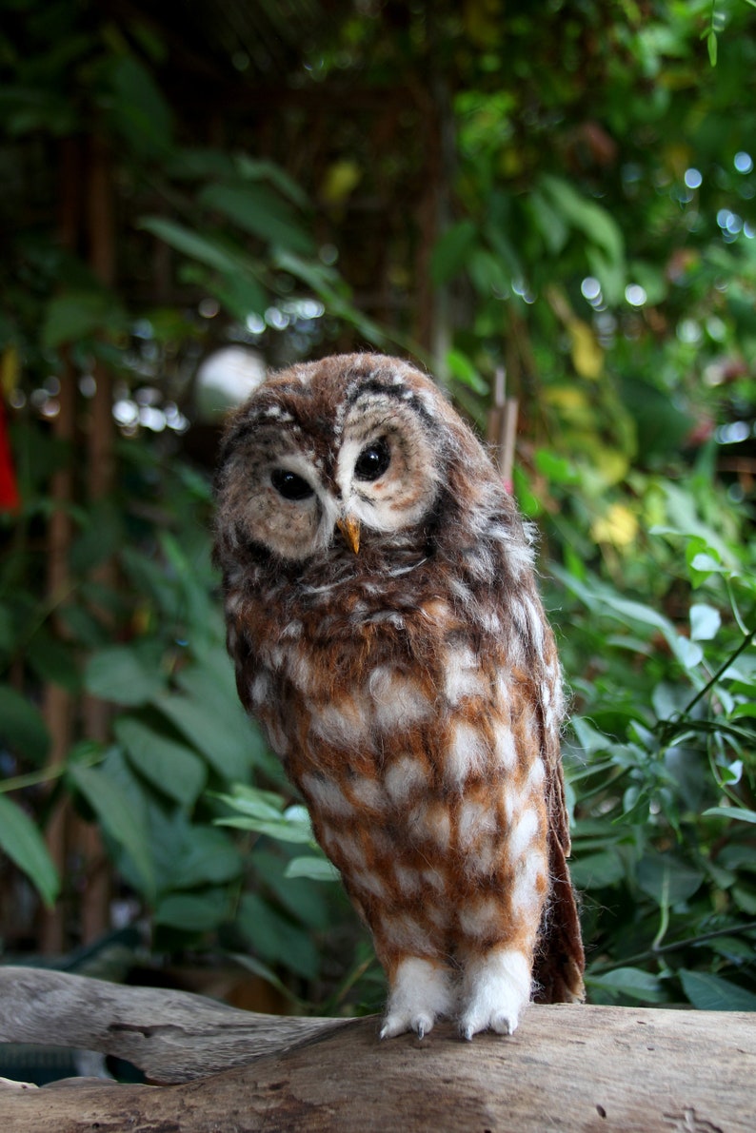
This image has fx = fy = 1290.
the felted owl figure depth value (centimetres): 52.6
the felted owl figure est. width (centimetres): 12.7
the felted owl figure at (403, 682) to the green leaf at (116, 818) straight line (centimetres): 27.2
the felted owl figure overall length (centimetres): 29.1
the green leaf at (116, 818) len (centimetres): 9.0
